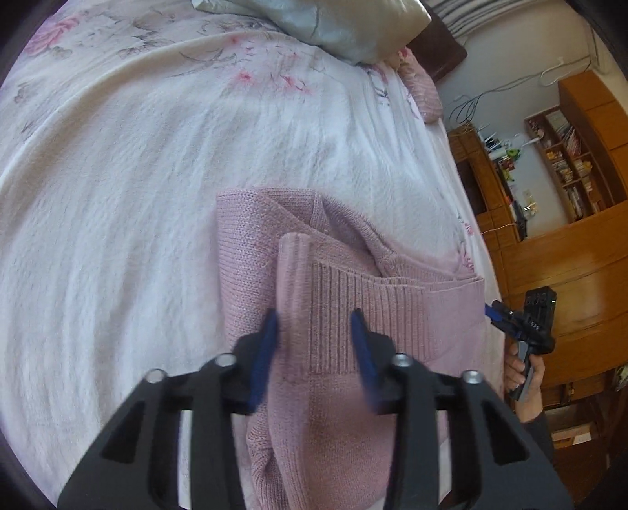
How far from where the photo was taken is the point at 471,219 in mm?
730

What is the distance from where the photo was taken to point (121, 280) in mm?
105

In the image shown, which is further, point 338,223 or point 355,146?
point 355,146

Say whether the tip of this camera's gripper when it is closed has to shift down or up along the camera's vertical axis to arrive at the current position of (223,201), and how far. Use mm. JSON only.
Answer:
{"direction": "up", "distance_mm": 71}

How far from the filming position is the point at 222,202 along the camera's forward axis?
0.143 m

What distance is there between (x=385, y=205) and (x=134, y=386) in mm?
306

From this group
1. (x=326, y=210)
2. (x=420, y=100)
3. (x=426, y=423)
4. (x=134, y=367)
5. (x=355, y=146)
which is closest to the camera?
(x=426, y=423)

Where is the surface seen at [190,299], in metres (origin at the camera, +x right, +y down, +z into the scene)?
(-0.076, 0.025, 0.130)

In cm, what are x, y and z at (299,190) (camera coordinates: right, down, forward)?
(-1.3, -5.2, 18.0)

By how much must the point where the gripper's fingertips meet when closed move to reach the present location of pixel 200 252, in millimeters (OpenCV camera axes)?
(-73, -38, 11)

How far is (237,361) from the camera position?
0.242ft

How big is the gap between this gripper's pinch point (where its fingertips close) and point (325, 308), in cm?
1.1

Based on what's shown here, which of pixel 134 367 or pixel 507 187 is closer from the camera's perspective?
pixel 134 367

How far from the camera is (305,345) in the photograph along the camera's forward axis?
0.121 m

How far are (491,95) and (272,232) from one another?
96.19 inches

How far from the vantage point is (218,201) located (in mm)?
146

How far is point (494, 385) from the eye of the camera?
55.4cm

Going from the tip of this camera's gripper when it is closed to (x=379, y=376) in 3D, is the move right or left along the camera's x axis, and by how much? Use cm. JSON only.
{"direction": "right", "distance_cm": 2.1}

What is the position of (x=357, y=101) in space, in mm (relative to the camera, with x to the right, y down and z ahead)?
(75, -281, 361)

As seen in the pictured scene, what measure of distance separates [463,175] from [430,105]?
135.8cm

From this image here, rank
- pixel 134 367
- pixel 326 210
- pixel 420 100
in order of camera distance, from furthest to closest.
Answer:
pixel 420 100 → pixel 326 210 → pixel 134 367

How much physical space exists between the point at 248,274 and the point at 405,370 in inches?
3.57

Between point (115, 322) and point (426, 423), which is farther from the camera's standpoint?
point (115, 322)

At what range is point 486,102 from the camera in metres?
1.424

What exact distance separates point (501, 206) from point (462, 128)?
0.877 meters

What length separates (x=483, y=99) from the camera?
1.394m

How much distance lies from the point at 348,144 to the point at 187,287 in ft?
0.817
